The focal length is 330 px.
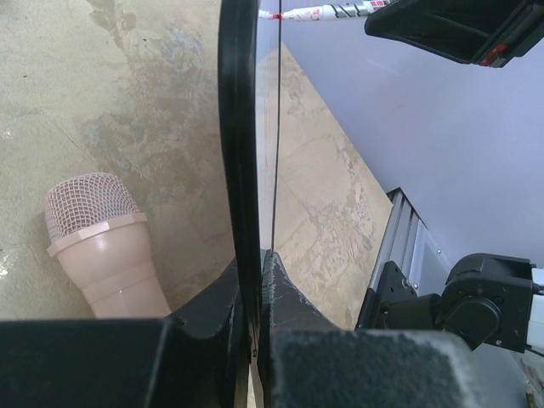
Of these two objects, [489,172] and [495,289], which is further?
[489,172]

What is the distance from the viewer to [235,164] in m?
0.065

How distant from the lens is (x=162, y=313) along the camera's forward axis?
178 millimetres

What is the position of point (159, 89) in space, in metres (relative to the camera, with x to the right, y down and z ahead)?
(-0.102, -0.102, 0.286)

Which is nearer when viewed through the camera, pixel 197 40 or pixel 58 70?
pixel 58 70

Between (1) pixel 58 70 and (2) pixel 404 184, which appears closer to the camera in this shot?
(1) pixel 58 70

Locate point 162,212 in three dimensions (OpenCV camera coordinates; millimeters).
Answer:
(-83, 4, 240)

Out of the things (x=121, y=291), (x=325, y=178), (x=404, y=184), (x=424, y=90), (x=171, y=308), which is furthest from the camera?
(x=404, y=184)

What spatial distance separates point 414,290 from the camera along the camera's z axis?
18.18 inches

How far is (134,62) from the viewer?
0.278 meters

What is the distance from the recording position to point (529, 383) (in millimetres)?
664

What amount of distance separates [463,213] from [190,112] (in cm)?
50.0

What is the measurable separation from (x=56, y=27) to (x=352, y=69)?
412 millimetres

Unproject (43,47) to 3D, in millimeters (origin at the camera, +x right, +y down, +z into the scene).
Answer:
(-160, -110, 225)

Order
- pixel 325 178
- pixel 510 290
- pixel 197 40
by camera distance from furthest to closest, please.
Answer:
1. pixel 325 178
2. pixel 197 40
3. pixel 510 290

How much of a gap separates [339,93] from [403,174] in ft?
0.592

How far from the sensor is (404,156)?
0.570 metres

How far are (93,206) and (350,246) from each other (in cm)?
31.1

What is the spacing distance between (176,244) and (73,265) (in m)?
0.084

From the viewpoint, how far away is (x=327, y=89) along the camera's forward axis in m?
0.555

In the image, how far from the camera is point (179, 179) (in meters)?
0.263

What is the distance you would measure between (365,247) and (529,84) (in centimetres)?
32.0

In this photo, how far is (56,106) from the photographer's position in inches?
8.44
